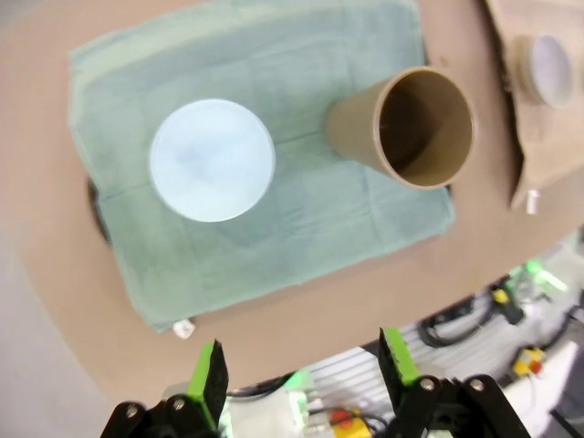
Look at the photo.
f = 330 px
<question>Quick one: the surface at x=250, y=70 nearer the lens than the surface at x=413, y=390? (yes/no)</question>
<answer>No.</answer>
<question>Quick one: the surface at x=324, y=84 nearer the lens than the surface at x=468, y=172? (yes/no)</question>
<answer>Yes.</answer>
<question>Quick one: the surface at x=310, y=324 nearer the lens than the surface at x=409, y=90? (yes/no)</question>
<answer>No.</answer>
